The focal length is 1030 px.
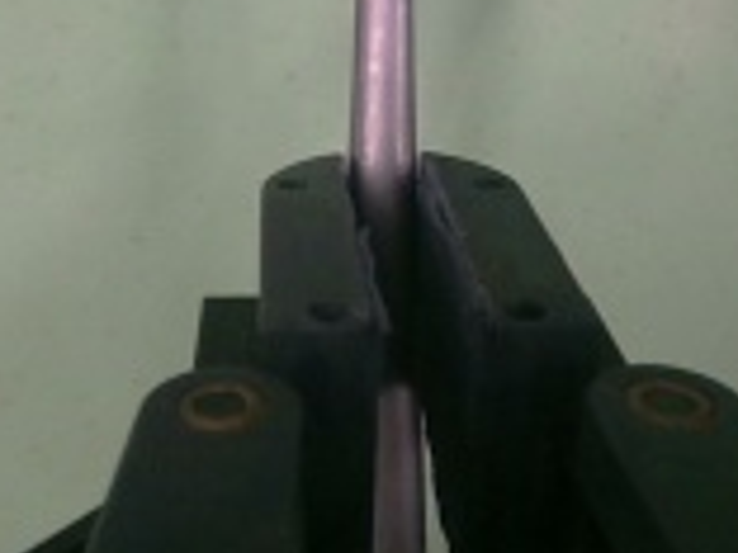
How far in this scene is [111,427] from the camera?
0.490 feet

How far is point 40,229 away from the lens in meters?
0.147

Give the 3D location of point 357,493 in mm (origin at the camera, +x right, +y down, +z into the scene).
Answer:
(-1, 15, 75)

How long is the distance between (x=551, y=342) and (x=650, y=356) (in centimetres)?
8.7

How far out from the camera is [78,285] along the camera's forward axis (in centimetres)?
14.8

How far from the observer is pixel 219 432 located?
0.208 feet

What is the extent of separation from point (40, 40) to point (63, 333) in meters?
0.043

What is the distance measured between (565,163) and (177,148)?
5.6cm

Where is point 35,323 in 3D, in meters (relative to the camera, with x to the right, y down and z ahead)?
(-0.049, 0.007, 0.148)

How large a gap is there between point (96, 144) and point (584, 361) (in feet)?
0.317

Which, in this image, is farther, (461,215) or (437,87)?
(437,87)

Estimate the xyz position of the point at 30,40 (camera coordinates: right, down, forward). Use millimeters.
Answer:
(-50, -35, 145)

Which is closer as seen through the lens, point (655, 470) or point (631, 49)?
point (655, 470)

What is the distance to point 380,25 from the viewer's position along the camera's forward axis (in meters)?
0.086

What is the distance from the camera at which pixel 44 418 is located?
0.149 metres

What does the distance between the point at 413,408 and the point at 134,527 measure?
1.62 inches

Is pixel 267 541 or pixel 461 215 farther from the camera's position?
pixel 461 215

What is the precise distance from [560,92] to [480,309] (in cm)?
8.4

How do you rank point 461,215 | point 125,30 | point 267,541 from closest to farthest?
1. point 267,541
2. point 461,215
3. point 125,30

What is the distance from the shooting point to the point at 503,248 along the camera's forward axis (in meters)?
0.081

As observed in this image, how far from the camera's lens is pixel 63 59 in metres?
0.146

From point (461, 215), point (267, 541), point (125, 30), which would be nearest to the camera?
point (267, 541)

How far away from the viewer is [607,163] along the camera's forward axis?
150mm
